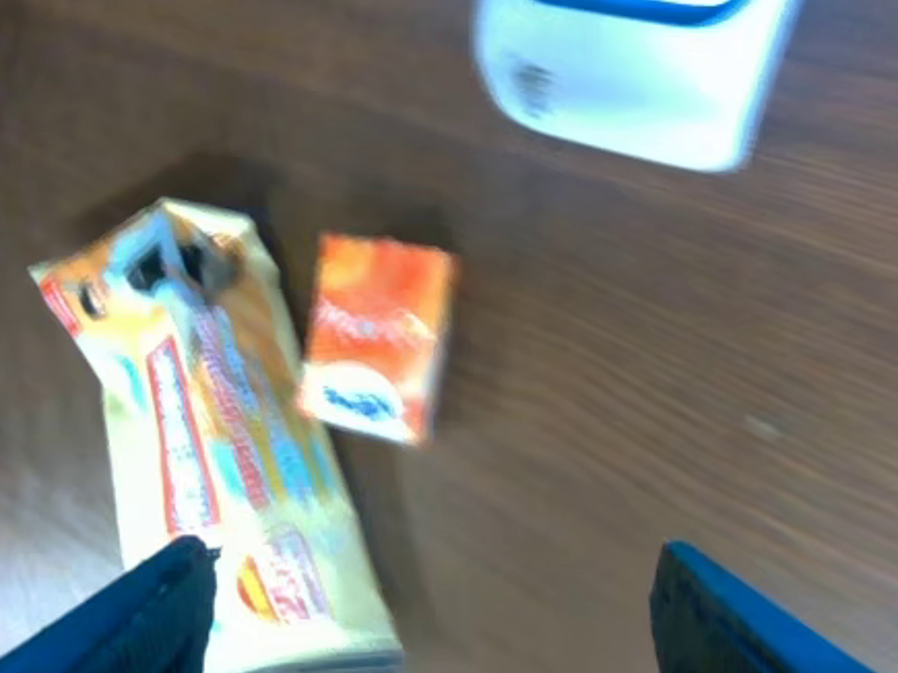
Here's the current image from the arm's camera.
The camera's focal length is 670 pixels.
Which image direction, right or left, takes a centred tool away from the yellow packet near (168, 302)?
right
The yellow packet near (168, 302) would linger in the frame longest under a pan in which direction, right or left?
left
